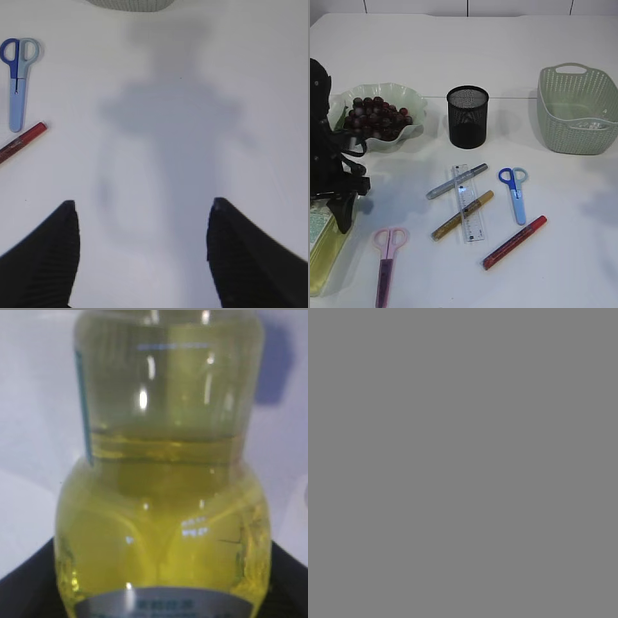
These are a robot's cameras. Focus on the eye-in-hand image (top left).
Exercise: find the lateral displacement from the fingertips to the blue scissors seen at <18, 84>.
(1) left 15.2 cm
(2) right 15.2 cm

(1) left 15.2 cm

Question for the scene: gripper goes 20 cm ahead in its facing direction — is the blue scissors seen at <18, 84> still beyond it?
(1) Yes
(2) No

(1) Yes

